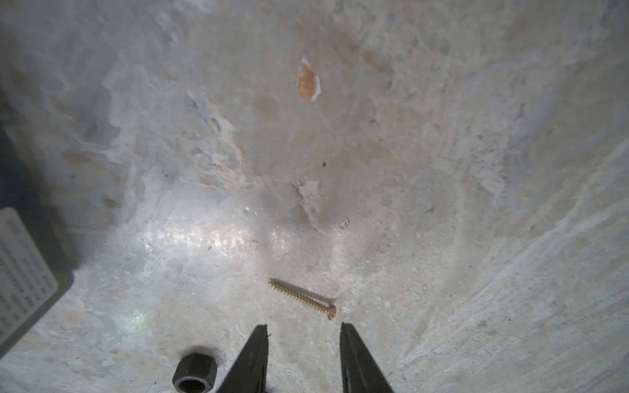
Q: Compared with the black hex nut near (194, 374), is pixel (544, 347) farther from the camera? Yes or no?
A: yes
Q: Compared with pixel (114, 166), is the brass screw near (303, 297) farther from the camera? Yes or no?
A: yes
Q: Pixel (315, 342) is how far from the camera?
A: Estimated at 13.6 centimeters.
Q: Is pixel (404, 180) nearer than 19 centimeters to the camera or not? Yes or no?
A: yes
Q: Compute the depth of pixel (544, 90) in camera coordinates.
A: It's 7.9 centimeters away.
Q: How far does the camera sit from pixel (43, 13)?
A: Estimated at 6.2 centimeters.
